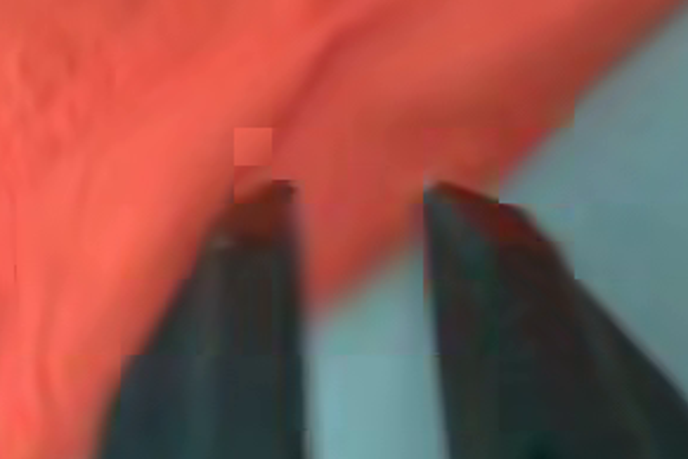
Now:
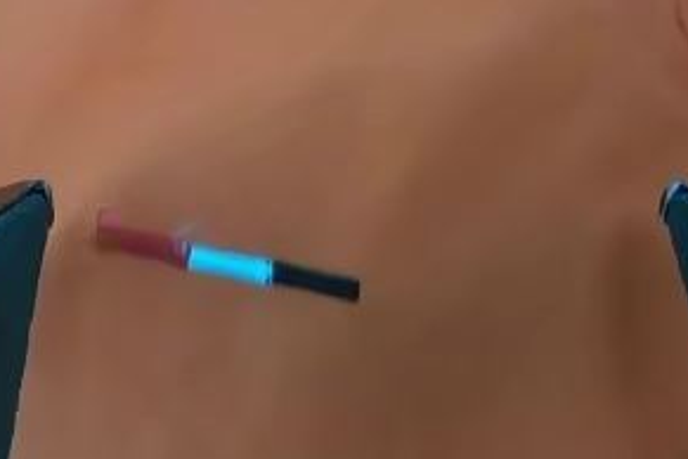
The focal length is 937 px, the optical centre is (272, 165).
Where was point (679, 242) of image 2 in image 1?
on the gripper
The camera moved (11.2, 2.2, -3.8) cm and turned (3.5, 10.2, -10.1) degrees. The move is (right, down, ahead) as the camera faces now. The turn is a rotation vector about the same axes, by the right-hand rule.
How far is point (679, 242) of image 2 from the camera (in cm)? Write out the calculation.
In image 1: it moves with the camera, so can't triangulate
Estimated depth: about 10.1 cm
